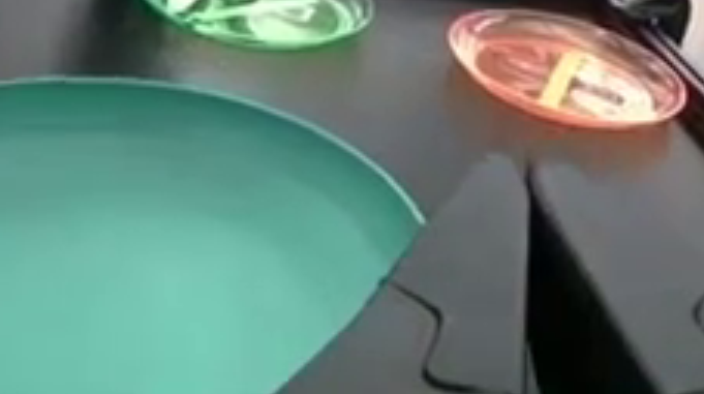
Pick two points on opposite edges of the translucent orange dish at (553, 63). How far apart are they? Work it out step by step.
Actual span ≈ 15.0 cm
Edge pixels: (451, 42), (682, 100)
Span in the image = √((682 - 451)² + (100 - 42)²) = 238 px
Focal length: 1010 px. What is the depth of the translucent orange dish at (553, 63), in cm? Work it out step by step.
Distance = focal length · actual span / span in the image = 1010 · 15.0 / 238 = 63.7 cm
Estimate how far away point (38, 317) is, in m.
0.332
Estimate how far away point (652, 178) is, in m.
0.558
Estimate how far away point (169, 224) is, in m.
0.379
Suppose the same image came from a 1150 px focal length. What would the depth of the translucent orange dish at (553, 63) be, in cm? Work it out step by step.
Distance = focal length · actual span / span in the image = 1150 · 15.0 / 238 = 72.5 cm
